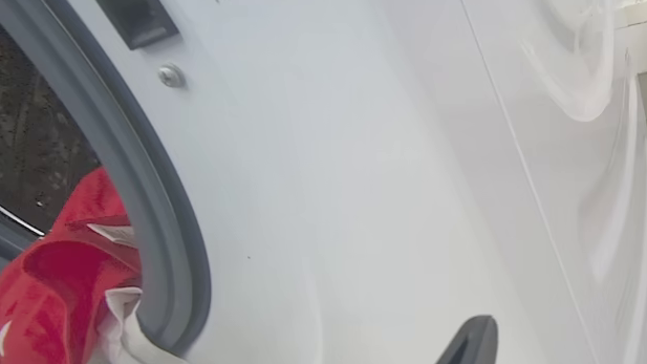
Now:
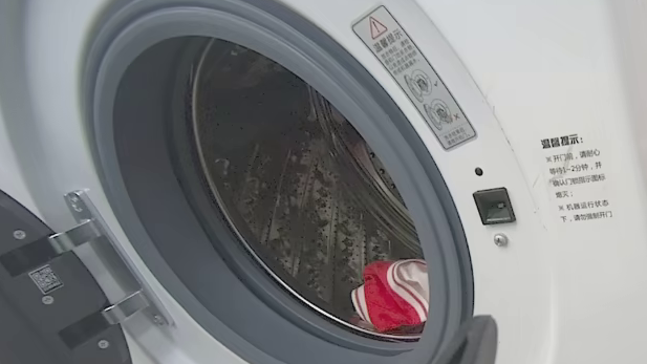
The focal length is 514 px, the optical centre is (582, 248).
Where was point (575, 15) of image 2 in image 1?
out of view
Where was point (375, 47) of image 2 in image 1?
out of view
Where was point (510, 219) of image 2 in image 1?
[168, 32]
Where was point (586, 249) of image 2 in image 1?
[276, 54]
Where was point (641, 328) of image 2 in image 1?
[416, 199]
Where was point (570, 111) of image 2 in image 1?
out of view
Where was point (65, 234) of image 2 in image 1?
out of view
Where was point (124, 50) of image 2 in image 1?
out of view
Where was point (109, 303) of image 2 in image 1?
out of view
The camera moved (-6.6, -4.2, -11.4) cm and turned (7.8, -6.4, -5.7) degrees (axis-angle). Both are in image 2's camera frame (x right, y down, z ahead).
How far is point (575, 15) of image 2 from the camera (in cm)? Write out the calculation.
In image 1: out of view, so can't triangulate
Depth by eye ≈ 21.5 cm
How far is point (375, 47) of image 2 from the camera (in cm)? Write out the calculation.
In image 1: out of view, so can't triangulate
Depth by eye ≈ 26.9 cm
